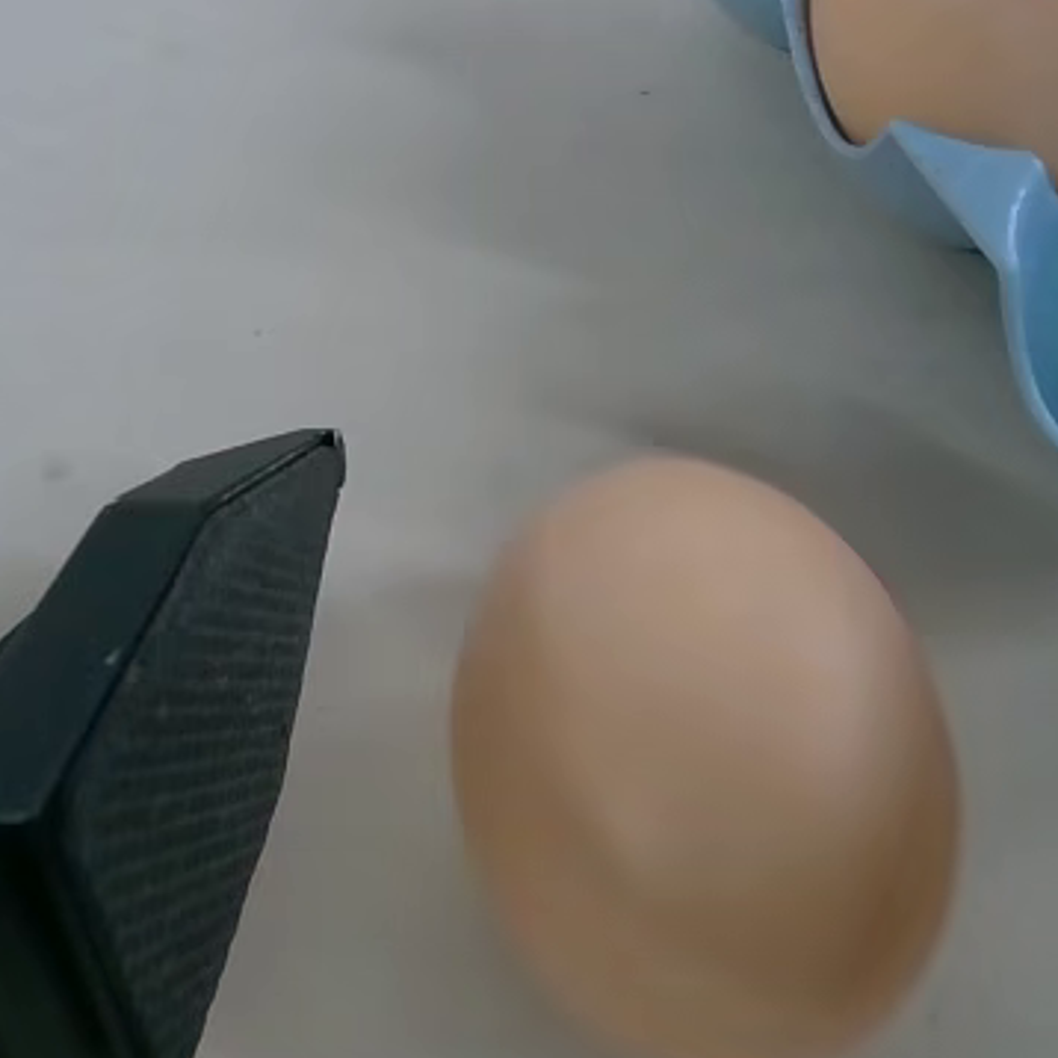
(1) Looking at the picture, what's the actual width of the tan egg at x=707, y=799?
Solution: 1.5in
